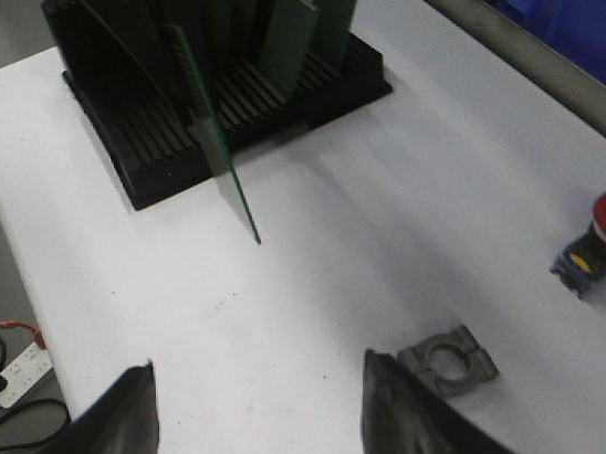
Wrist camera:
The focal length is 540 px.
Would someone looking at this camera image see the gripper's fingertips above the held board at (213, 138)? no
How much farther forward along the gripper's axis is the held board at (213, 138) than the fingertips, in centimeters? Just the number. 10.1
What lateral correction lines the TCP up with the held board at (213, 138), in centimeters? left by 1.6
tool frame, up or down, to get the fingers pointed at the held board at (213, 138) up
